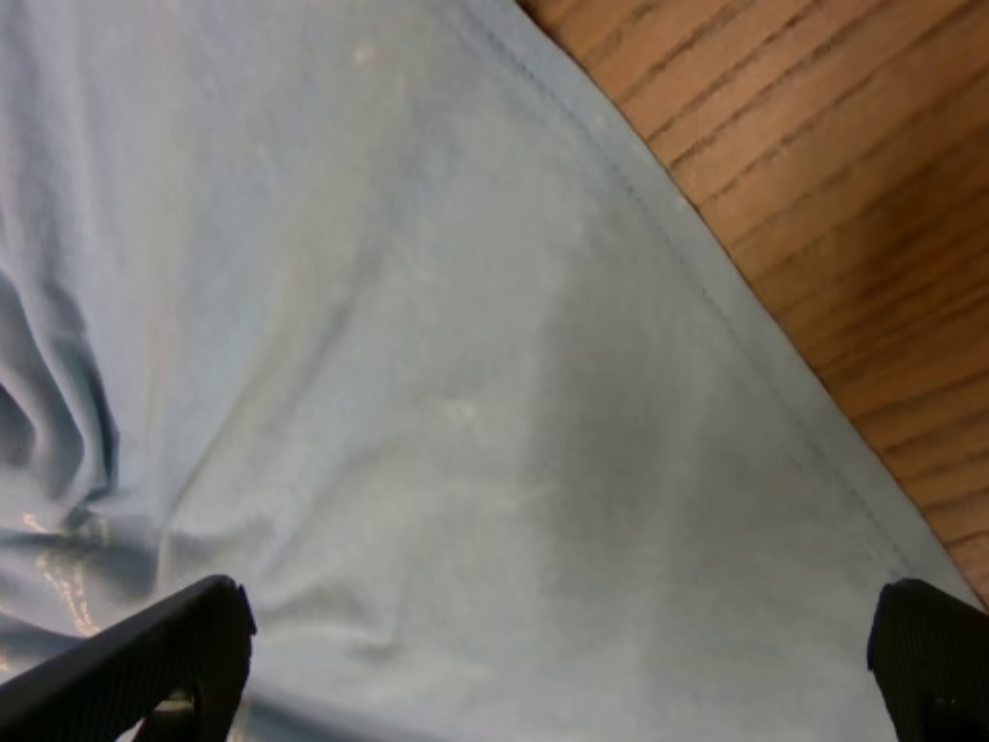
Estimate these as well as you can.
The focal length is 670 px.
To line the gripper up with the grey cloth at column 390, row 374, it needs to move 2.0 in to the left.
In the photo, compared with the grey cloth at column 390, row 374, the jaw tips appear lower.
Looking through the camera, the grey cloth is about 7.6 in away.
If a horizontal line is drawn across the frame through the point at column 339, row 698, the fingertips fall above it.
